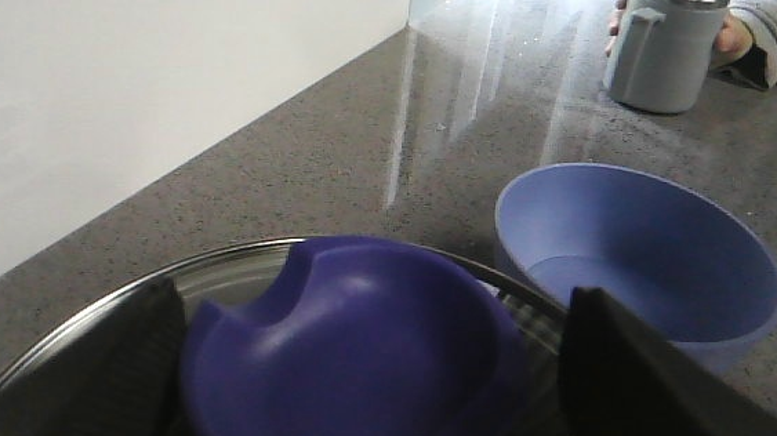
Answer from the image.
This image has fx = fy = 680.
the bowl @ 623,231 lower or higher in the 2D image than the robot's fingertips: higher
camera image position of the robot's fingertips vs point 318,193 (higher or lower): lower
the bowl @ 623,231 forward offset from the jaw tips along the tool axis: 28.3 cm
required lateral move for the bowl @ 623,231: right
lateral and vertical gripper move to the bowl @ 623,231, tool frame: right: 15.7 cm / down: 13.4 cm
